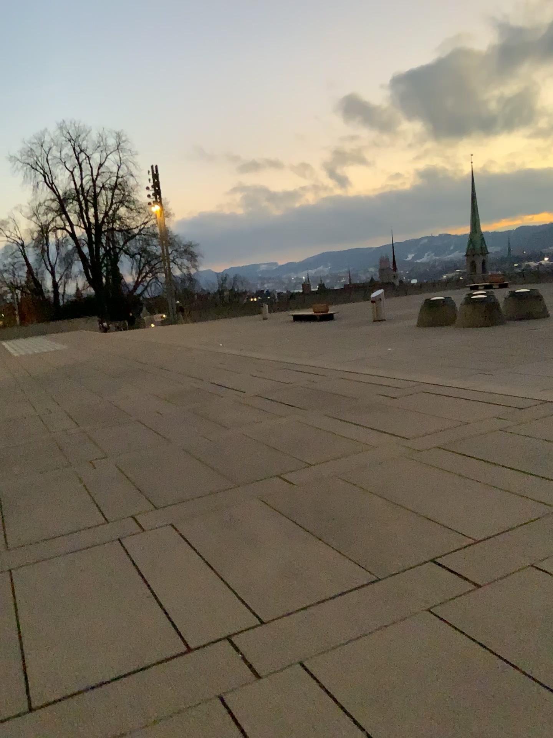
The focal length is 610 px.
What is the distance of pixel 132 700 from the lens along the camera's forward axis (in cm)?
268

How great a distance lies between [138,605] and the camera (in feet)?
11.4

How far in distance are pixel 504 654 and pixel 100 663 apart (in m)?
1.88

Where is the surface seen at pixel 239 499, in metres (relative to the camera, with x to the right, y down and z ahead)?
(-0.29, 1.12, 4.97)

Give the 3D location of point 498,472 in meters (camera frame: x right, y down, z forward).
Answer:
(1.74, 0.87, 4.78)

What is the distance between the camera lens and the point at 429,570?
3492mm

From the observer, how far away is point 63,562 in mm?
4129

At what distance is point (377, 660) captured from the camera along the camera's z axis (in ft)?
9.02

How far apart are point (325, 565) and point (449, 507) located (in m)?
1.12

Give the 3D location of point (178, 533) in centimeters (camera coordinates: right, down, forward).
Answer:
(-70, 124, 443)

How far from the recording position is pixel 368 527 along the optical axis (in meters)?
4.17

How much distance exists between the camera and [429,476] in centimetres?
497

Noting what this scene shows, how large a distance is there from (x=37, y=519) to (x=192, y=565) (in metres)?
1.74

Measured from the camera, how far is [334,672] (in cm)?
270

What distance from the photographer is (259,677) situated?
2729mm
